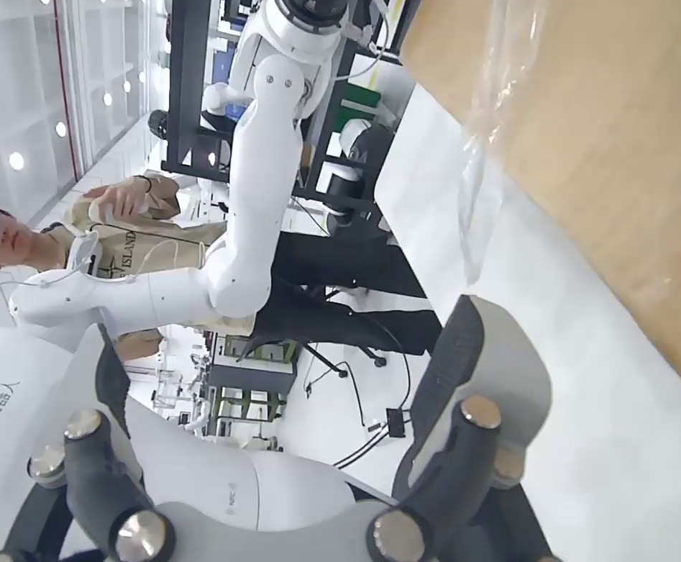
Identify whichever of the point at (190, 120) and the point at (630, 26) lies farther from the camera.
the point at (190, 120)
I'd like to know the distance between the point at (630, 26) and the point at (661, 451). A rough figure will do.
248 mm
How far into the scene is the point at (270, 196), counting from the camera? A rough figure will do.
439 mm
What's the spatial distance between the point at (149, 191) and the point at (611, 153)? A rough figure will do.
954 mm
The point at (21, 479) — depth? A rough figure will do.
250 mm
Work out how far the point at (661, 451) is from the camera's viewpoint. A rough figure will do.
231 mm
Tell me how far into the scene the point at (149, 191) sits, measured from the camera. A rough figure will do.
847 mm
